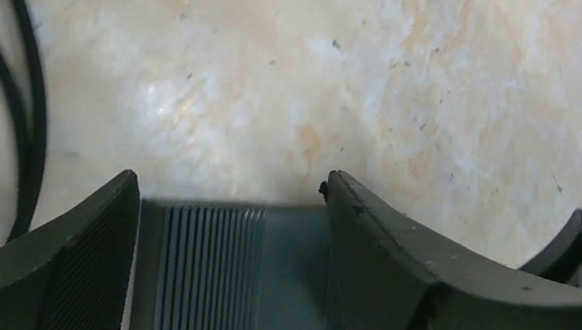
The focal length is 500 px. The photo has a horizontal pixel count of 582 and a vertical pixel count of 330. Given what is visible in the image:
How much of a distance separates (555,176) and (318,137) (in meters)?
0.228

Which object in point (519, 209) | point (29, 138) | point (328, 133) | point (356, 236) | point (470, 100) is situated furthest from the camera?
point (519, 209)

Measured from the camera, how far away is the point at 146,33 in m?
0.223

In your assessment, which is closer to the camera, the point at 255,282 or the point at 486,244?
the point at 255,282

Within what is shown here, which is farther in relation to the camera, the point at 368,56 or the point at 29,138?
the point at 368,56

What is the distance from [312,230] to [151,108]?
9.6cm

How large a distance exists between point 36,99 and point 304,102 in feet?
0.454

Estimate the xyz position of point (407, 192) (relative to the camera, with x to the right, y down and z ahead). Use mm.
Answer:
(70, 16, 321)

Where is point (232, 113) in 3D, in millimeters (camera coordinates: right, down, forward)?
(-30, -26, 250)

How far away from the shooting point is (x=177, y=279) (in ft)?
0.688

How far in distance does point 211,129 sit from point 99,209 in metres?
0.140

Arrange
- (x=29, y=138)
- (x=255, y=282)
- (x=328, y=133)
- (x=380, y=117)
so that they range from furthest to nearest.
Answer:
(x=380, y=117)
(x=328, y=133)
(x=255, y=282)
(x=29, y=138)

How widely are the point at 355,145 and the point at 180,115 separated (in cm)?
10.9

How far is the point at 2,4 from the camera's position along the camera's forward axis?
187 millimetres

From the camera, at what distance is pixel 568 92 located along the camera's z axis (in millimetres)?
417

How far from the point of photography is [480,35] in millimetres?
355

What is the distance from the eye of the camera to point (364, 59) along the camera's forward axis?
0.297 metres

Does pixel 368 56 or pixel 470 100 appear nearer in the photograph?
pixel 368 56

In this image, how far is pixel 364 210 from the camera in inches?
4.48

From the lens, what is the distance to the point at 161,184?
231mm

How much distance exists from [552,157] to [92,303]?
1.288 feet

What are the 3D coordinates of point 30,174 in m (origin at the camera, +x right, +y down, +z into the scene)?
(-0.105, 0.004, 0.192)

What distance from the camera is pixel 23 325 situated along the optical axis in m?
0.063
